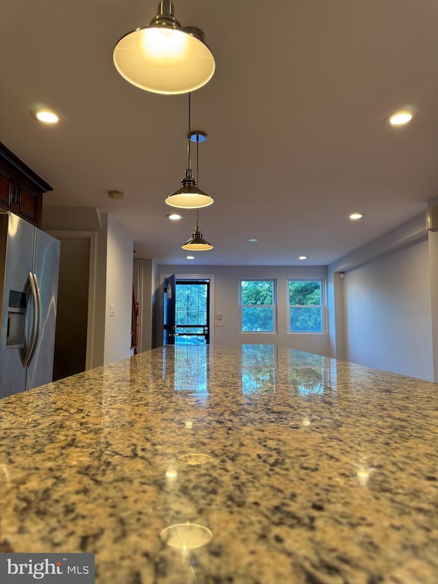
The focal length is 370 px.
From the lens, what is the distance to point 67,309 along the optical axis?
14.9ft

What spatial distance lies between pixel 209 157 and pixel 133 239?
2.73 m

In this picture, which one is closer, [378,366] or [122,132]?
[122,132]

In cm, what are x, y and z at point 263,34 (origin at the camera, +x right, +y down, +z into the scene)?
(17, -102, 148)

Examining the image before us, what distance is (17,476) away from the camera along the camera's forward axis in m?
0.44

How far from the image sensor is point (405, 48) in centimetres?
156

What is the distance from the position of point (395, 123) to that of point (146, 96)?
54.5 inches

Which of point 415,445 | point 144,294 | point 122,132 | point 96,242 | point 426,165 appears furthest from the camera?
point 144,294

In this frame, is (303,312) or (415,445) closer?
(415,445)

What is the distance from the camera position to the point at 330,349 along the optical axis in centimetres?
719

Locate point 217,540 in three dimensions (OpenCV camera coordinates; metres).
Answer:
(0.00, 0.21, 0.31)

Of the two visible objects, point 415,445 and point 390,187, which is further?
point 390,187

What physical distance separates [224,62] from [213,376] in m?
1.34

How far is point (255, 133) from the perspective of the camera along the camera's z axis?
2240mm

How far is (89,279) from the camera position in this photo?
3793mm

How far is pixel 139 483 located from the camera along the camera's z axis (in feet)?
1.37

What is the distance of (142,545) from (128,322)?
4.64 m

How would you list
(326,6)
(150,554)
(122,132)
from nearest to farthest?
(150,554) → (326,6) → (122,132)

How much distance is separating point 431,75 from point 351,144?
68cm

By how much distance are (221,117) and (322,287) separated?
5810 mm

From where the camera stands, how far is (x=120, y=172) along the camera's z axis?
2.84 metres

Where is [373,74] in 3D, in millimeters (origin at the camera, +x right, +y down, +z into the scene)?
(707, -996, 1716)

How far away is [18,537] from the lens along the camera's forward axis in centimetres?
32
